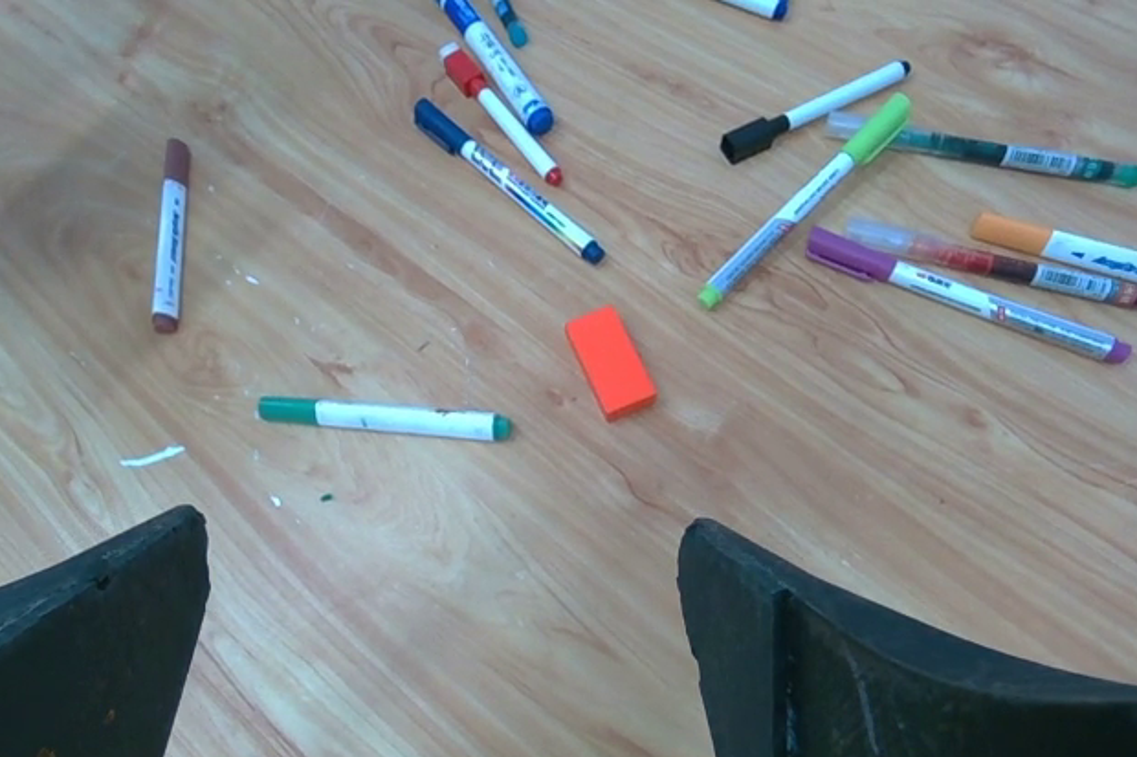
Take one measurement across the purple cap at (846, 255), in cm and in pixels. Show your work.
True span ≈ 4.0 cm
Edges: (807, 240), (890, 273)
Span in pixels = √((890 − 807)² + (273 − 240)²) = 89 px
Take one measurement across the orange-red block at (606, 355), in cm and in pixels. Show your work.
True span ≈ 5.3 cm
Edges: (585, 313), (635, 411)
Span in pixels = √((635 − 585)² + (411 − 313)²) = 110 px
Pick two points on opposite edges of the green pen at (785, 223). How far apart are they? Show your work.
True span ≈ 14.1 cm
Edges: (705, 304), (909, 101)
Span in pixels = √((909 − 705)² + (304 − 101)²) = 288 px
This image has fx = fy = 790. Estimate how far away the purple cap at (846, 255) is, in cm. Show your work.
Depth = focal length × true span ÷ span in pixels = 790 × 4.0 ÷ 89 = 35.5 cm
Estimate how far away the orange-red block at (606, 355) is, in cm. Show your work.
Depth = focal length × true span ÷ span in pixels = 790 × 5.3 ÷ 110 = 38.1 cm
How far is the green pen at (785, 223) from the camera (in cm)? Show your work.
Depth = focal length × true span ÷ span in pixels = 790 × 14.1 ÷ 288 = 38.7 cm
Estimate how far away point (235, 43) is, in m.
0.48
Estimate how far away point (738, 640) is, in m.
0.12
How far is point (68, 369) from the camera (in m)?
0.42
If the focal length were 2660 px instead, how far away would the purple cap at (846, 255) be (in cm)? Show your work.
Depth = focal length × true span ÷ span in pixels = 2660 × 4.0 ÷ 89 = 119.6 cm
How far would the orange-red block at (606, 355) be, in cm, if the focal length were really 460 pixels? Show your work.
Depth = focal length × true span ÷ span in pixels = 460 × 5.3 ÷ 110 = 22.2 cm
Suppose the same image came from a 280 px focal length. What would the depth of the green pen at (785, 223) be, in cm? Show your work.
Depth = focal length × true span ÷ span in pixels = 280 × 14.1 ÷ 288 = 13.7 cm
